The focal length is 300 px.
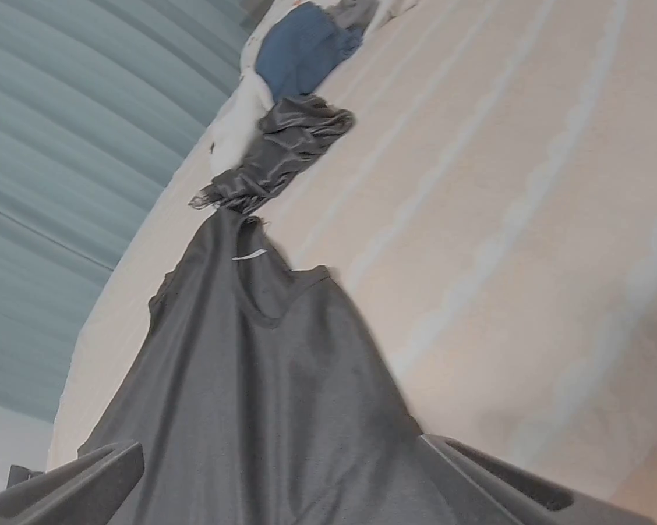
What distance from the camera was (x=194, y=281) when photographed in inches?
15.89

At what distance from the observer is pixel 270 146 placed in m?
0.368

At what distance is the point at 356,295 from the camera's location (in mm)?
216

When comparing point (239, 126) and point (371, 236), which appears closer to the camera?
point (371, 236)

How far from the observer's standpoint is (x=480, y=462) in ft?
0.219

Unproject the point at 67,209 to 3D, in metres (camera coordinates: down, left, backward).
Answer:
(-0.329, 1.384, -1.251)

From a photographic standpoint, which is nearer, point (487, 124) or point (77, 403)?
point (487, 124)

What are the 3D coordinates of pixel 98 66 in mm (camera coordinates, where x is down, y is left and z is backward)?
(-1006, 1064, -1069)

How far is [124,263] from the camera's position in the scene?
1.061m

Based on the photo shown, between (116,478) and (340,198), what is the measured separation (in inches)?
10.61

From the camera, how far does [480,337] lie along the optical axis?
14.8cm

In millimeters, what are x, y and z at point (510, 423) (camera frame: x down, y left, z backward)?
(69, -85, -118)

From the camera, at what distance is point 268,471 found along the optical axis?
17.1cm

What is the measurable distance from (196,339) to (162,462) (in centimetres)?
14.5

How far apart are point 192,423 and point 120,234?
1.622 metres

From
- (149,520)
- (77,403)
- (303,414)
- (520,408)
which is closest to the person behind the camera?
(520,408)

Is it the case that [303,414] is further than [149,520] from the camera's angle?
No

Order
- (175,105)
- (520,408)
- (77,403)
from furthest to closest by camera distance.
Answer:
(175,105) → (77,403) → (520,408)

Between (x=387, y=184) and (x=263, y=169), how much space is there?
18.6cm

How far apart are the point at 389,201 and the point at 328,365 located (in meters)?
0.136

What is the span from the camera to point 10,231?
1.101m

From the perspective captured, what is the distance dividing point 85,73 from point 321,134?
5.126ft

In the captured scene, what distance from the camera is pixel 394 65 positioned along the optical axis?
35.4cm
